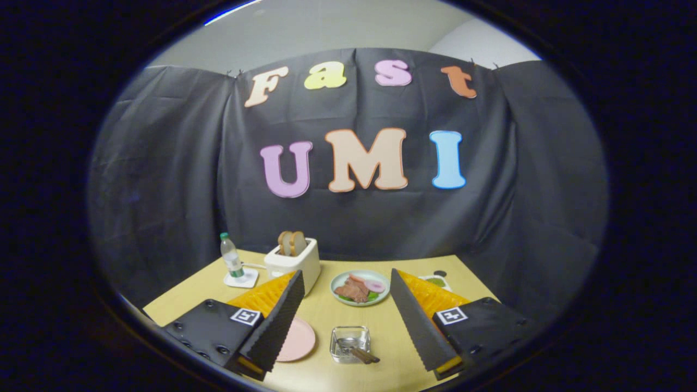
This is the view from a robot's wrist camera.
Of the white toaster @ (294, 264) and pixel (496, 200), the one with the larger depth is pixel (496, 200).
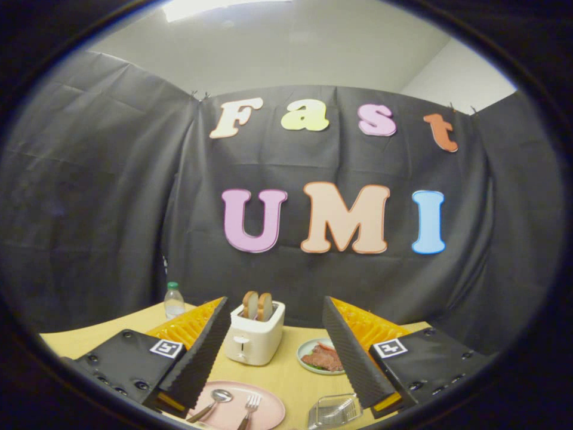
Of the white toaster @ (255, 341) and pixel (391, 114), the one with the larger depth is pixel (391, 114).
